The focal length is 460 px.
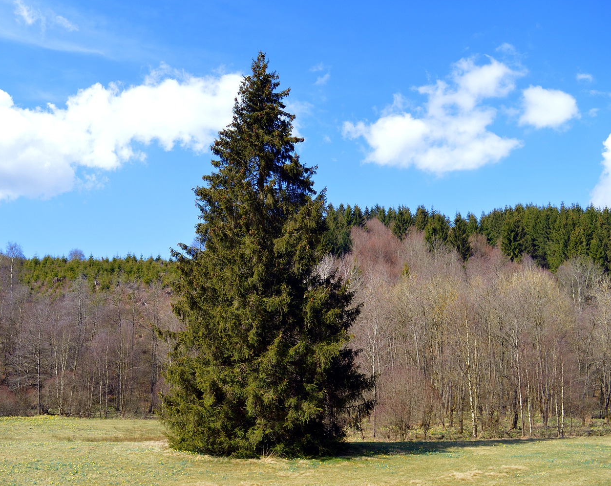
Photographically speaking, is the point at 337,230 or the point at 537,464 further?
the point at 337,230

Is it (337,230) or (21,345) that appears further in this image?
(337,230)

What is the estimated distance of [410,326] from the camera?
46722 mm

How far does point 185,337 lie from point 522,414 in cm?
2470

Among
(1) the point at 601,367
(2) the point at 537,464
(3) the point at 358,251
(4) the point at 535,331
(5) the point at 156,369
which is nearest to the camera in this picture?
(2) the point at 537,464

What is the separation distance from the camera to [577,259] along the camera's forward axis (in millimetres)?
67562

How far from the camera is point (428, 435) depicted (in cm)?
3173

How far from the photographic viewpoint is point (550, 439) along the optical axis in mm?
29271

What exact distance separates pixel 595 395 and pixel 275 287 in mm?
49279

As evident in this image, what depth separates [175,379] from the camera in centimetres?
1832

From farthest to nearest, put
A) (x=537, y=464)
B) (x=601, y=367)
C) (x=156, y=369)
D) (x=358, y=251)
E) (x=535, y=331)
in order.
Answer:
(x=358, y=251) > (x=156, y=369) > (x=601, y=367) > (x=535, y=331) > (x=537, y=464)

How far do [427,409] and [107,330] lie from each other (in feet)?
141

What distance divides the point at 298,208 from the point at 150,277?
61.2m

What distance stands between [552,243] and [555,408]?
43.4 m

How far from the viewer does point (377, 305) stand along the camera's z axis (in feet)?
142

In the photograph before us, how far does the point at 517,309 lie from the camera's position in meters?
36.6

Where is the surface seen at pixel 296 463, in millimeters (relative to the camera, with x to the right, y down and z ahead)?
(-318, 7993, 16695)

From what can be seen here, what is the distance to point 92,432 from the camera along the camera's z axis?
2990cm

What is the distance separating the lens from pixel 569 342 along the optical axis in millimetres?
42843

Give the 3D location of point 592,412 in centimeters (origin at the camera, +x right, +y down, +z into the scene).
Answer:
(2790, 1651, 4457)

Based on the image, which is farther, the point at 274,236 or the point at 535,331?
the point at 535,331

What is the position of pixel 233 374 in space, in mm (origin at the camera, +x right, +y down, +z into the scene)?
(-2710, 4951, 17355)

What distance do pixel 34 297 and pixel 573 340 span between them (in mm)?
68655
